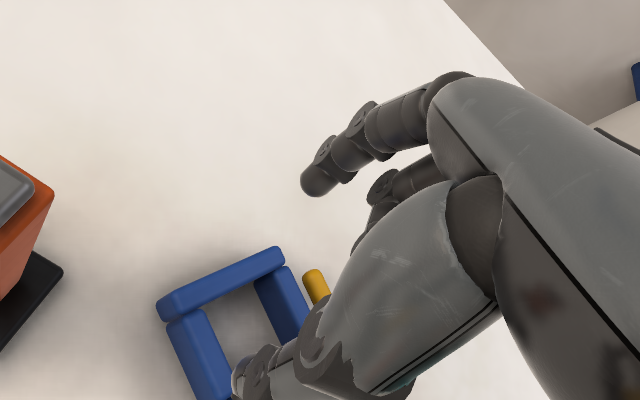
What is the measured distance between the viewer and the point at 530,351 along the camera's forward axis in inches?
2.69

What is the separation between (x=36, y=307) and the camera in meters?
0.170

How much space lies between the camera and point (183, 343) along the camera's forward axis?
18.8 cm

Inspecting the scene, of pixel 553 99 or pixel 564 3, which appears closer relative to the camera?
pixel 564 3

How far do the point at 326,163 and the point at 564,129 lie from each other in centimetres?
11.3

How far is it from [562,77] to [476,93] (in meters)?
2.541

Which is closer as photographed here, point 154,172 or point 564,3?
point 154,172

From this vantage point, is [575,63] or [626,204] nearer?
[626,204]

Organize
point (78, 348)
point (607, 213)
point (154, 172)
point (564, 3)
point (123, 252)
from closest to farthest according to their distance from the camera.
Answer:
1. point (607, 213)
2. point (78, 348)
3. point (123, 252)
4. point (154, 172)
5. point (564, 3)

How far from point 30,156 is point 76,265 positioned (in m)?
0.051

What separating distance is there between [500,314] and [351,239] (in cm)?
20.0

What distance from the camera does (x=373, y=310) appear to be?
9.3 cm

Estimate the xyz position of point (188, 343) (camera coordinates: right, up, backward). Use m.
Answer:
(-0.053, -0.058, -0.185)

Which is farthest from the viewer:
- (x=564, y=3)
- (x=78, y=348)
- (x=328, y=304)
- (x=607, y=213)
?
(x=564, y=3)

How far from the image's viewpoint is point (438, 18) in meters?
0.479

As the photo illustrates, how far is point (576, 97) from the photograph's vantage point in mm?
2333

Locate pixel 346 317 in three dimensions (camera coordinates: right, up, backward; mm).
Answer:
(6, -25, -98)

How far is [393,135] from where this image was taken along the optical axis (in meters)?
0.154

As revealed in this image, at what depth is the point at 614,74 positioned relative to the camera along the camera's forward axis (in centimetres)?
218.9

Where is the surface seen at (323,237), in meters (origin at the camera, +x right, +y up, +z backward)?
(0.002, -0.023, -0.274)

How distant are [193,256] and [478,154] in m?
0.163

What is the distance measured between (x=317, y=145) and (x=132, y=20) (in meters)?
0.129

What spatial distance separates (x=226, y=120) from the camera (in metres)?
0.264
